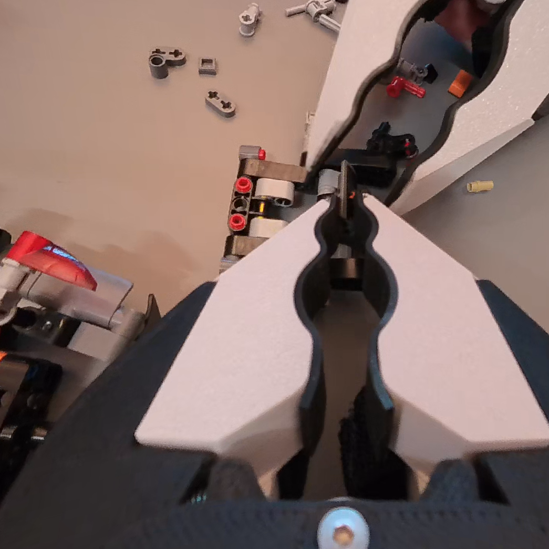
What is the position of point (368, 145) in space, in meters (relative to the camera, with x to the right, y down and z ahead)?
(0.045, -0.061, 0.190)

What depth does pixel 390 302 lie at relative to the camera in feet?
0.290

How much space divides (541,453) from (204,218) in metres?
0.147

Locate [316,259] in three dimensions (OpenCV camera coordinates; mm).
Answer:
(11, -4, 102)

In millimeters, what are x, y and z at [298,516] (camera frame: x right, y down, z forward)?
(4, 29, 53)

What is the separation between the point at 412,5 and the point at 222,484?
0.141m

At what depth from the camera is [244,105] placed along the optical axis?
19.7 centimetres

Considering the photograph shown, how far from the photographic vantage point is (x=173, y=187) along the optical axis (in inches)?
7.20

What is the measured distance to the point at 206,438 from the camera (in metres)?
0.068

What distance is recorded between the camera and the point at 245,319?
0.288 feet

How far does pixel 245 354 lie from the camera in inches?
3.17

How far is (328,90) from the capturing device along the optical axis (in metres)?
0.143

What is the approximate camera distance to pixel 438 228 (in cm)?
18.3

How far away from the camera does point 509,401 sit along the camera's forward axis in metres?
0.065
